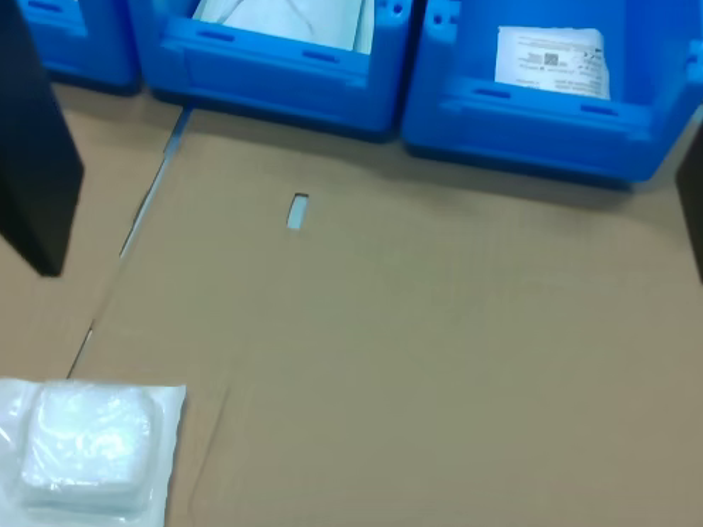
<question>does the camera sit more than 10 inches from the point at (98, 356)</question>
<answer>Yes.</answer>
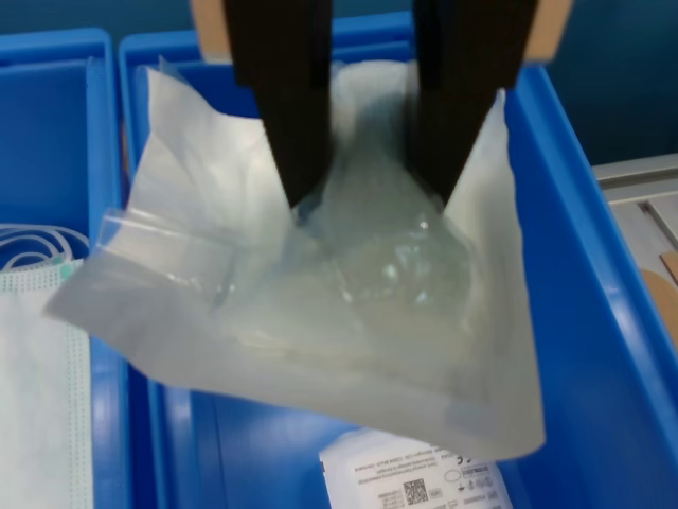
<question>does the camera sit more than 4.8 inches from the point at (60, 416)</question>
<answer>Yes.</answer>
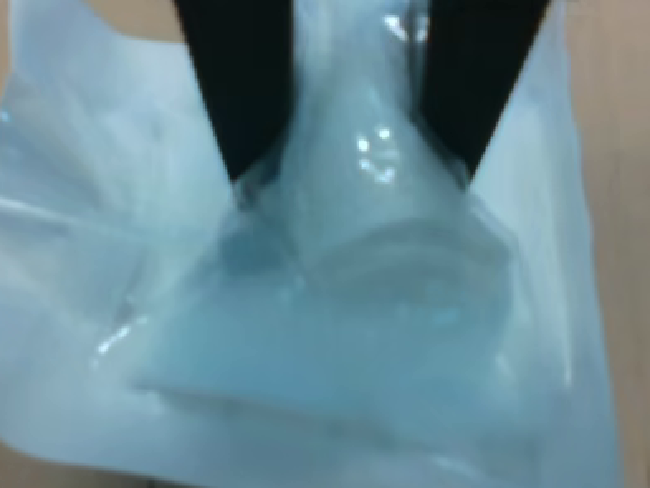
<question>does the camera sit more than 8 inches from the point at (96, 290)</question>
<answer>No.</answer>
